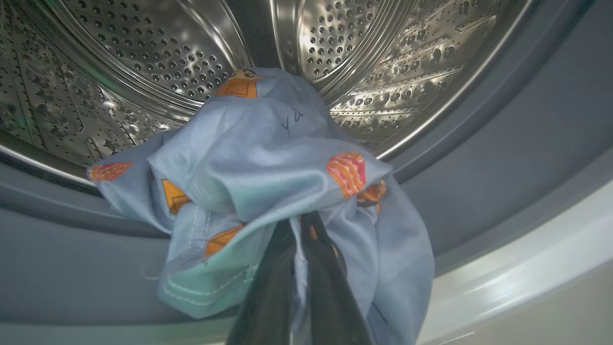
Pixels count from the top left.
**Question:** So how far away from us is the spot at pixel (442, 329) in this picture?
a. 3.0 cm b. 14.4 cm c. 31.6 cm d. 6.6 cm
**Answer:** b

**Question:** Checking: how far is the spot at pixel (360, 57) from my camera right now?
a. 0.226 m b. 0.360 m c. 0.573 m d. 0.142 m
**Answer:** b

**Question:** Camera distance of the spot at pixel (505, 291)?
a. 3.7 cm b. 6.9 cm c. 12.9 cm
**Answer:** c

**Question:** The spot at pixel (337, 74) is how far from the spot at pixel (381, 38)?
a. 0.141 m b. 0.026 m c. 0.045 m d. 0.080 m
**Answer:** d

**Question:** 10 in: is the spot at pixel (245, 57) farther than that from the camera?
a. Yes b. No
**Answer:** a

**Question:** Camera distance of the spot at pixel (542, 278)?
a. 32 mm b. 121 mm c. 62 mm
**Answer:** b

